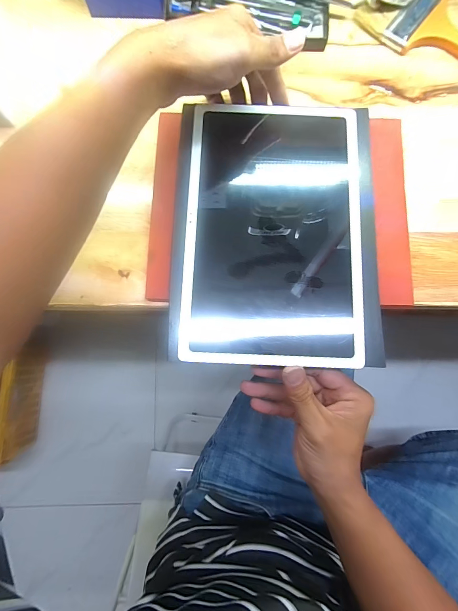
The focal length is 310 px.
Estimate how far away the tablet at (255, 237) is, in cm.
27.3
